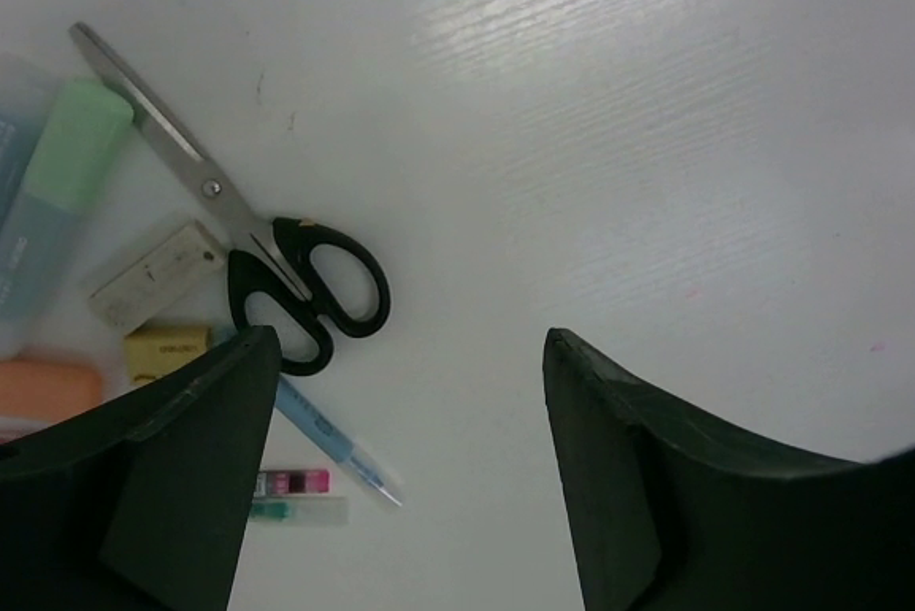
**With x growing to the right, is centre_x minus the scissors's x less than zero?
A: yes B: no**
B

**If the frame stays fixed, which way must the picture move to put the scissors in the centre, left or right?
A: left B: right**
B

